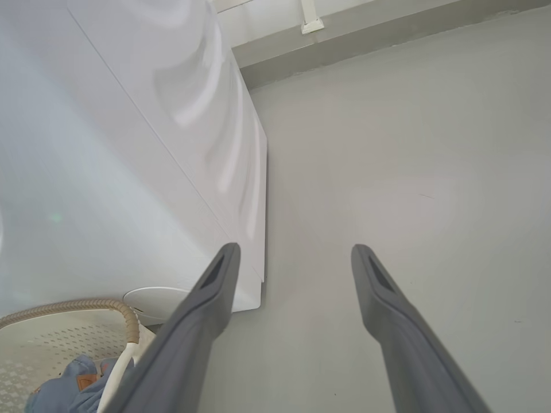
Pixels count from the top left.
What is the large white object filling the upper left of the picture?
Probably a washing machine
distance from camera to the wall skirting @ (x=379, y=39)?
85.9 cm.
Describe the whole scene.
A gripper with two grey fingers is held over a plain grey floor. On the left is a large white appliance with wavy moulded side panels, and a cream basket holding some blue fabric sits in the bottom-left corner. A low ledge runs along the edge of the floor at the top.
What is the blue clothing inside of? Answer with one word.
Basket
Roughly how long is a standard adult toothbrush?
About 19 cm
